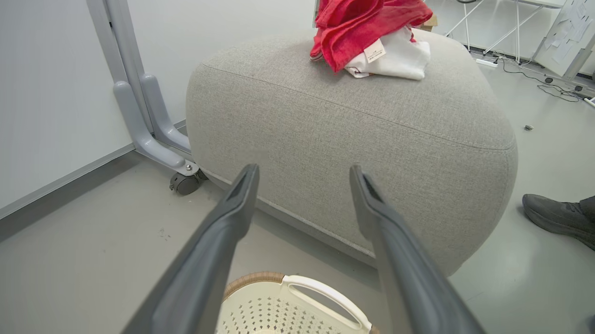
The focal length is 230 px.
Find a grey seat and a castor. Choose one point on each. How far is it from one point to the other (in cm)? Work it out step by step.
Grey seat: at (349, 139), depth ≈ 30.3 cm
Castor: at (185, 183), depth ≈ 56.0 cm
Difference in the image plane ≈ 35.8 cm
Depth difference = 56.0 − 30.3 = 25.7 cm
Distance = √(difference in the image plane² + depth difference²) = √(35.8² + 25.7²) = 44.1 cm
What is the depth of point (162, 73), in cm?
60.2
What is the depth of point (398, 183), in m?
0.292
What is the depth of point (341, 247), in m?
0.421
